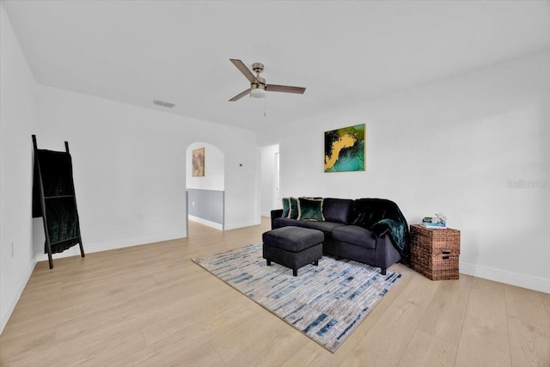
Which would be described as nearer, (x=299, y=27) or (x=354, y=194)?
(x=299, y=27)

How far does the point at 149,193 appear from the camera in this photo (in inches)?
166

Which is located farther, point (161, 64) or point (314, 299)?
point (161, 64)

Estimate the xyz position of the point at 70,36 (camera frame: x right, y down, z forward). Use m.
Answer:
(-1.97, -1.41, 2.12)

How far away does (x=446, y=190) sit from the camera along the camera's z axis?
9.64 ft

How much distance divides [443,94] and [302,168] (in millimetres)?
2628

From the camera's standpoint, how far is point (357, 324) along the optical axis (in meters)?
1.78

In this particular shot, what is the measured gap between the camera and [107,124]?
147 inches

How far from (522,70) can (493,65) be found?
26 cm

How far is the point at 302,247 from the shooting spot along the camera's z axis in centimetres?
269

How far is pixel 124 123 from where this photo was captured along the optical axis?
12.8 feet

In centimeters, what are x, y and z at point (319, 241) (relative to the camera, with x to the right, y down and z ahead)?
(59, 76, 293)

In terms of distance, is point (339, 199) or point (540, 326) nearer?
point (540, 326)

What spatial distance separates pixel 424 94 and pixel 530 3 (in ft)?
4.67

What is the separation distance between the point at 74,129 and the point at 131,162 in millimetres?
898

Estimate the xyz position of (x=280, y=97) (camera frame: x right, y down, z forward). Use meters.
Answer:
(0.09, -1.40, 3.60)

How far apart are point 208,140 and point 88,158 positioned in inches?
85.2

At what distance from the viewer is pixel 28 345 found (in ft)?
5.14

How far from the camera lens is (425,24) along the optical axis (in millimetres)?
1943

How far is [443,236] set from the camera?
8.46ft

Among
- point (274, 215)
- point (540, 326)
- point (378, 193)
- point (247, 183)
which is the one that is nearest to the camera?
point (540, 326)

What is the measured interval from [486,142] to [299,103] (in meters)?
2.59

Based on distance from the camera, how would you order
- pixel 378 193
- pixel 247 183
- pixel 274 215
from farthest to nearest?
1. pixel 247 183
2. pixel 274 215
3. pixel 378 193
